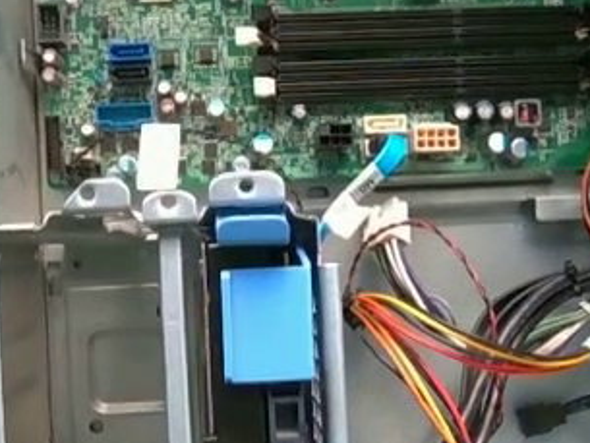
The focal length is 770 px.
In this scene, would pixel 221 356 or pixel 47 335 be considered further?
pixel 47 335

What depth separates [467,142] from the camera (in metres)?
0.324

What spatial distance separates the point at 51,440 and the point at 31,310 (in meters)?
0.058

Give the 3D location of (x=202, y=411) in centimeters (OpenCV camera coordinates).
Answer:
(-2.2, 4.5, 17.9)

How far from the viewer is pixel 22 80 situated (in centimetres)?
28.7

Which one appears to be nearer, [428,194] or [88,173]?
[88,173]

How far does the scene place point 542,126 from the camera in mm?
328

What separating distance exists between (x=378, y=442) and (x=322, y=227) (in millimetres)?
116

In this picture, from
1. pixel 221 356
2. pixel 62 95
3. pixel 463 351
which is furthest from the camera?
pixel 62 95

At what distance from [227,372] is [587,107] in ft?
0.741

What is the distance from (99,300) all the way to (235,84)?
0.354 feet

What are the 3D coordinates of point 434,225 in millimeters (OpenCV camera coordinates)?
(60, 2, 334)

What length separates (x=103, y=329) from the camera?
32.2cm

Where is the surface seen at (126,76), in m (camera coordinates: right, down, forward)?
(-0.069, -0.059, 0.309)

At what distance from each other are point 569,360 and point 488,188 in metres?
0.091

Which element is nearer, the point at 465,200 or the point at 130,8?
the point at 130,8

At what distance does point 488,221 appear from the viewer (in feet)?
1.104

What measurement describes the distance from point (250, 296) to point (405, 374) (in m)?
0.111

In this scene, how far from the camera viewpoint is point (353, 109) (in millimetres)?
320

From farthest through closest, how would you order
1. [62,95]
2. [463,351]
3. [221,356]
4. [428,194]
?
1. [428,194]
2. [62,95]
3. [463,351]
4. [221,356]

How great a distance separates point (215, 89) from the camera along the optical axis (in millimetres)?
316

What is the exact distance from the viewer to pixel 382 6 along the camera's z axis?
0.324 metres

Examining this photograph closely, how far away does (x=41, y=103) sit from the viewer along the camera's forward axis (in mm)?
308
